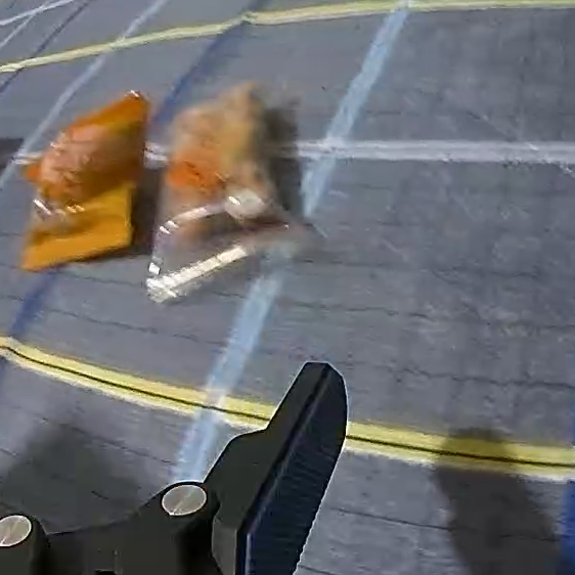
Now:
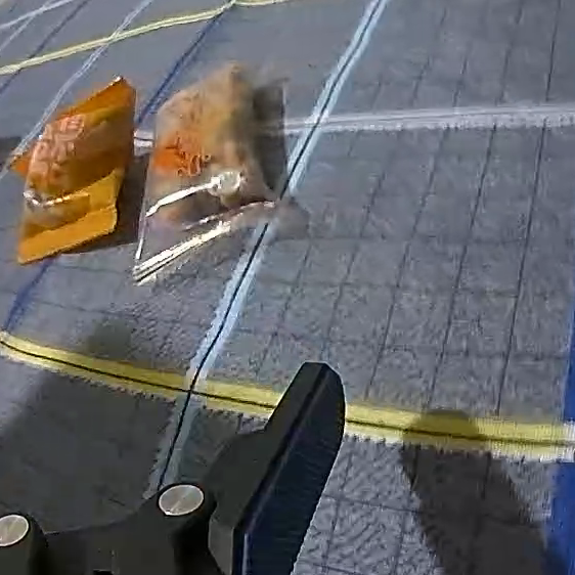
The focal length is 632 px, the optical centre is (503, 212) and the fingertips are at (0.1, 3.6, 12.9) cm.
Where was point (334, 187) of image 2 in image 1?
[349, 215]
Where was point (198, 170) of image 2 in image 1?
[214, 189]
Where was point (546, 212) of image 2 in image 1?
[558, 248]
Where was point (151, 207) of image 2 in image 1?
[167, 222]
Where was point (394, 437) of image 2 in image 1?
[411, 456]
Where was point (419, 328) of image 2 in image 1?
[436, 354]
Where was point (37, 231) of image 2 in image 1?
[45, 239]
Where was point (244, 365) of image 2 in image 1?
[262, 384]
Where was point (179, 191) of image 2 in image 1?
[196, 209]
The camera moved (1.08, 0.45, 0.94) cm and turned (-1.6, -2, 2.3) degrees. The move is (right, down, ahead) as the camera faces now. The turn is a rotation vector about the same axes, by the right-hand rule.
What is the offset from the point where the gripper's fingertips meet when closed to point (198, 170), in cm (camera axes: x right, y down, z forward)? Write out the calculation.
In image 1: (214, 189)
Lens distortion: too large to triangulate
Depth ≈ 19.3 cm
Right of the camera ≈ -10.2 cm
Down from the camera ≈ -1.4 cm
From the fingertips = (right, down, depth) - fingertips = (-10.2, -1.4, 19.3) - (0.1, 3.6, 12.9) = (-10.3, -5.0, 6.4) cm
Between the fingers? no
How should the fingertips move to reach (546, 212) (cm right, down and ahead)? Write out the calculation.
In image 1: (558, 248)
Lens distortion: small
With the camera's turn undone = (558, 248) rotated by (1.6, 2, -2.3) degrees = (581, 228)
Shift in x = 581 - 546 = 35 px
Pixels from centre = 581 - 503 = 78 px
Depth = (focal length * move right - pixels from centre * move ahead) / shift = (632 * 1.08 - 78 * 0.94) / 35 = (682.56 - 73.32) / 35 = 609.24 / 35 = 17.4 cm
Right of the camera = (x - centre x) * depth / focal length = (546 - 503) * 17.4 / 632 = 1.2 cm
Down from the camera = (y - centre y) * depth / focal length = (212 - 212) * 17.4 / 632 = 0.0 cm
From the fingertips = (right, down, depth) - fingertips = (1.2, 0.0, 17.4) - (0.1, 3.6, 12.9) = (1.1, -3.6, 4.5) cm
Between the fingers? no
